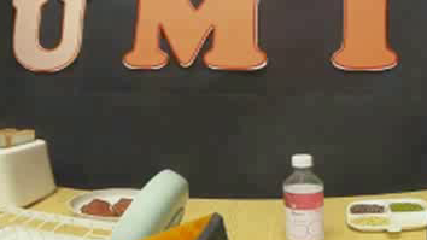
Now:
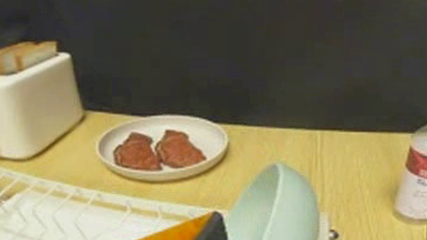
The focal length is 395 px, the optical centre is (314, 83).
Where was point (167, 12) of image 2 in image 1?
[117, 111]
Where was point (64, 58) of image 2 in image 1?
[41, 143]
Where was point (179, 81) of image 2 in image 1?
[126, 166]
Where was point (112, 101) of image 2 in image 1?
[74, 183]
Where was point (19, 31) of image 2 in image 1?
out of view
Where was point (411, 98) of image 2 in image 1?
hidden
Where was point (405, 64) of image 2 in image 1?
[302, 144]
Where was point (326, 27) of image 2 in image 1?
[237, 119]
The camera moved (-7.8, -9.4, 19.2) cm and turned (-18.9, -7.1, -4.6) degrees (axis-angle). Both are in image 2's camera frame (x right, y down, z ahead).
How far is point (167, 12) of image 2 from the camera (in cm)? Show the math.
Match in image 1: (117, 111)
Lens distortion: too large to triangulate
Estimated depth ≈ 67.3 cm
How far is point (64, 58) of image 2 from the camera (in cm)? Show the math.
Match in image 1: (41, 143)
Lens distortion: too large to triangulate
Estimated depth ≈ 57.0 cm
